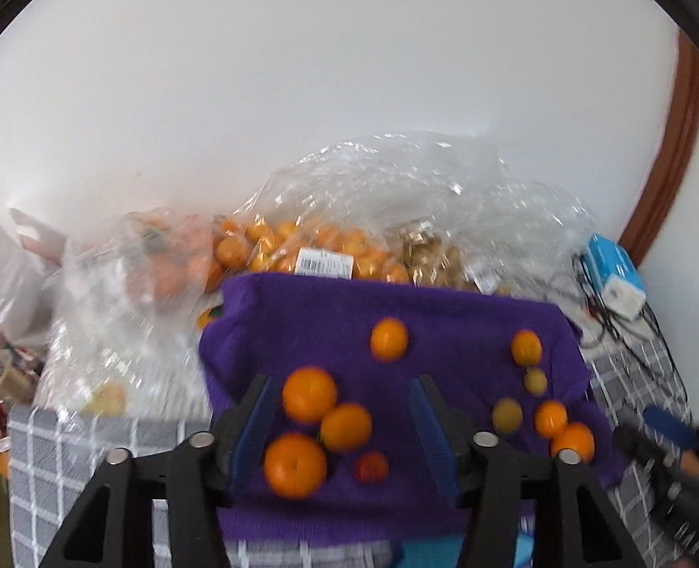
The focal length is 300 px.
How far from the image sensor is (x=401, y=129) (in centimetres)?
31.4

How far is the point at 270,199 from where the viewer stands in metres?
0.29

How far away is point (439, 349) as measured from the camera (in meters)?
0.27

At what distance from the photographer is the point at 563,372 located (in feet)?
0.78

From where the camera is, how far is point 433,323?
0.929 feet

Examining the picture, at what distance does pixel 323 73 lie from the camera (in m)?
0.27

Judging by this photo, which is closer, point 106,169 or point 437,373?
point 437,373

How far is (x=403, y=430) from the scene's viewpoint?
208 millimetres

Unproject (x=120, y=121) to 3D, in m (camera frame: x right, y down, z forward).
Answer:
(-0.275, -0.205, 0.248)

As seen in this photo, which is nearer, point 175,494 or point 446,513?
point 175,494

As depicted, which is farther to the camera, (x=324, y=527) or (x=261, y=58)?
(x=261, y=58)

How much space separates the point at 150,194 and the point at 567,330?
0.53 m

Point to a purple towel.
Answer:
(447, 317)

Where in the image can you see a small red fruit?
[372,467]

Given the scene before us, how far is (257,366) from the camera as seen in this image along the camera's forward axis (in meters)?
0.22

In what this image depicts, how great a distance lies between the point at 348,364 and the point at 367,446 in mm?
72

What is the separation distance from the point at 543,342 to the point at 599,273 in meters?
0.24

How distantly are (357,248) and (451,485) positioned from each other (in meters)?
0.26

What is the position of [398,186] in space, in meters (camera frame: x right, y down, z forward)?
(0.055, -0.108, 0.322)
